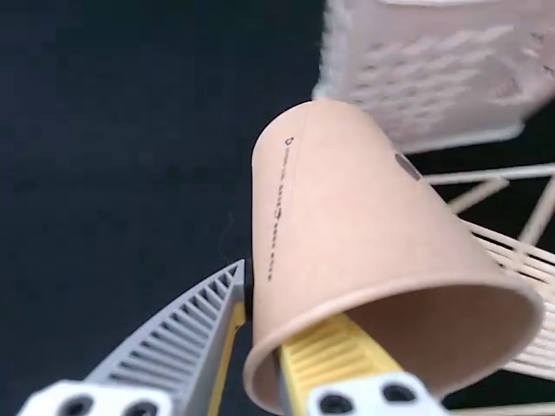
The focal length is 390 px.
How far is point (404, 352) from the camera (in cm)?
13.8
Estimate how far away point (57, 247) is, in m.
0.278
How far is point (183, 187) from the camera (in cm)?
28.1
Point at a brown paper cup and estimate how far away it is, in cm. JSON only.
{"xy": [364, 259], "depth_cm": 8.7}
